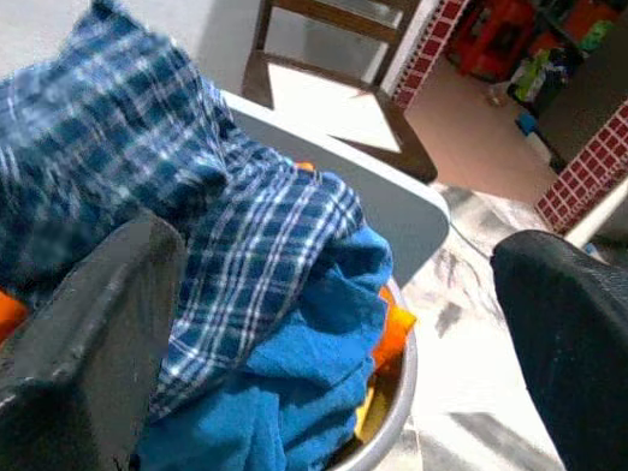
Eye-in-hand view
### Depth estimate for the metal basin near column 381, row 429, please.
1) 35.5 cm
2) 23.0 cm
1)

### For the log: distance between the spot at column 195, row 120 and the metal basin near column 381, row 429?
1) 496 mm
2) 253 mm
2)

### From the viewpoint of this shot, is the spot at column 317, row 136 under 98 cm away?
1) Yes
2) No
1)

